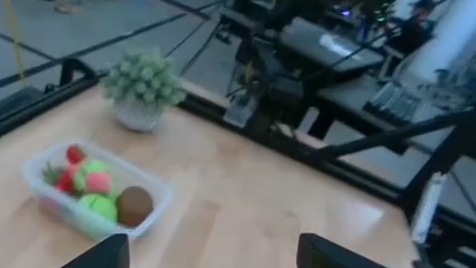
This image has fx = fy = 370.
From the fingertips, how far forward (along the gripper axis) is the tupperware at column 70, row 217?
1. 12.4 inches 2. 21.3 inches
1.
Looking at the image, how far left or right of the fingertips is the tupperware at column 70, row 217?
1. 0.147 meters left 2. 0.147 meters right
1.
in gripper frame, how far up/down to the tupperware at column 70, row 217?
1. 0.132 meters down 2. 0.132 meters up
1.
